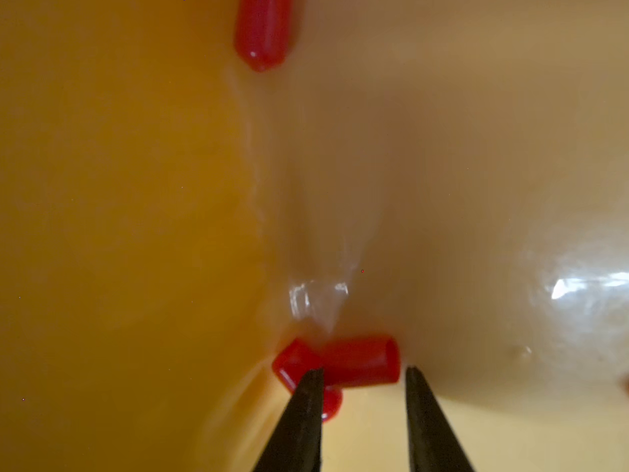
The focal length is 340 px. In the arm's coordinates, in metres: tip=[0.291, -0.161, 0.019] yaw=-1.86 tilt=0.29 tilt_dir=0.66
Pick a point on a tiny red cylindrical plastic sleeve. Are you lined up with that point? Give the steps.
Tiny red cylindrical plastic sleeve: at (363, 363)
Where the gripper would land: (363, 383)
Gap right in the picture ≈ 0.000 m
Gap up in the picture ≈ 0.007 m
Picture right, in the arm's axes = (cos(yaw), sin(yaw)) = (cos(-1.86), sin(-1.86)) = (-0.285, -0.958)
Picture up, in the arm's axes = (-sin(yaw), cos(yaw)) = (0.958, -0.285)
Move = gap right × picture right + gap up × picture up = 0.000 × (-0.285, -0.958) + 0.007 × (0.958, -0.285) = (0.007, -0.002) m
New position = tip + move = (0.291, -0.161) + (0.007, -0.002) = (0.298, -0.163) m
Distance to move = √(0.007² + (-0.002)²) = 0.007 m
Lined up (within 0.02 m)? 0.007 < 0.02, so yes
